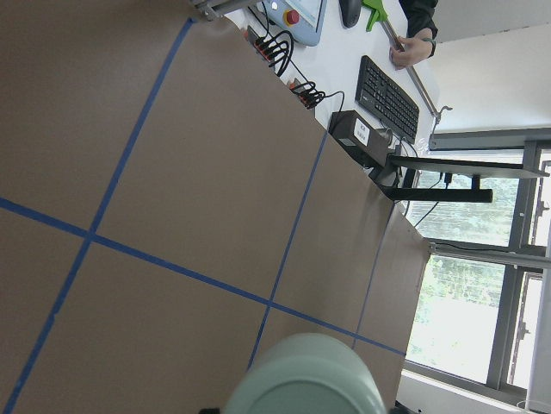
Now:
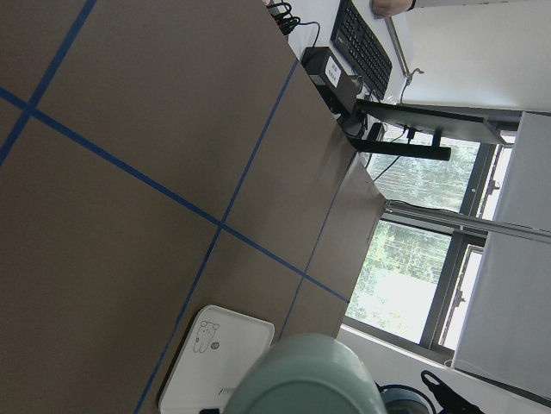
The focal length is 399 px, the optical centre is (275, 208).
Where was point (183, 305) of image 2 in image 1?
hidden
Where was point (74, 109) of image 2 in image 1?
[128, 226]
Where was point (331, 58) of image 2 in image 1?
[358, 120]
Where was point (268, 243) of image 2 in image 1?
[317, 312]
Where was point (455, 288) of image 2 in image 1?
[516, 319]
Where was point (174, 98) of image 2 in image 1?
[216, 195]
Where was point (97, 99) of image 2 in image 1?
[148, 213]
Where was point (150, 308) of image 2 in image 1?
[209, 398]
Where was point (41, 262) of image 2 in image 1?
[108, 373]
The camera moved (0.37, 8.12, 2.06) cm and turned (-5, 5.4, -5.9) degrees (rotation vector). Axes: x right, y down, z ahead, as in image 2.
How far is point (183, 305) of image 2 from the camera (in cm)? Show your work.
Same point in image 1: hidden, so can't triangulate
Depth by eye ≈ 75.1 cm
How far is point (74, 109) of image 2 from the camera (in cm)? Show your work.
Same point in image 1: (128, 226)
Lens distortion: small
With the camera's turn undone = (128, 226) rotated by (5, -5.4, 5.9) degrees = (84, 173)
Disparity in y = 173 - 109 = 64 px
Pixels from centre = 173 - 208 = -35 px
Depth = (focal length * move down - pixels from centre * move ahead) / disparity = (399 * 8.12 - (-35) * 2.06) / 64 = (3239.88 - (-72.1)) / 64 = 3311.98 / 64 = 51.7 cm
